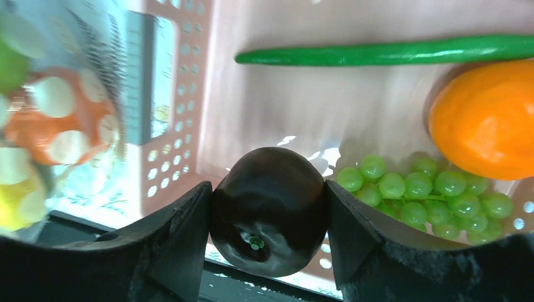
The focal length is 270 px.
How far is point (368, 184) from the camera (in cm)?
20.3
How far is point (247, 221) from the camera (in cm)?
11.9
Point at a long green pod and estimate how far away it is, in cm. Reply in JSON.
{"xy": [488, 47], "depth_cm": 17.1}
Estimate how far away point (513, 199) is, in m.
0.21
